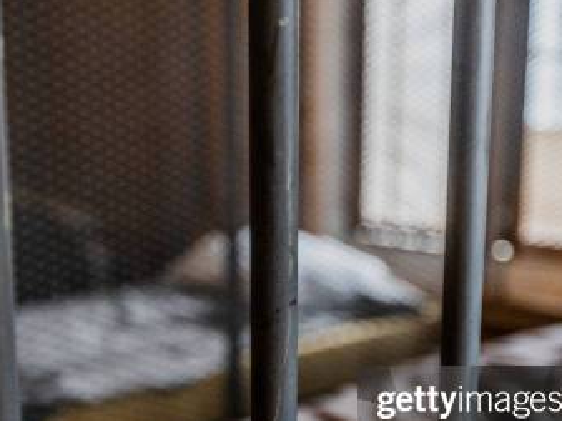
The distance from the camera to the white pillow located at (315,275) comes out to 309 cm.
Going straight from the white pillow located at (315,275) to pixel (163,138) covers 61 cm.
The camera is separated from pixel (208,150) by 351 cm.
The direct distance between pixel (369,312) and pixel (187,2) works out to 96 cm.
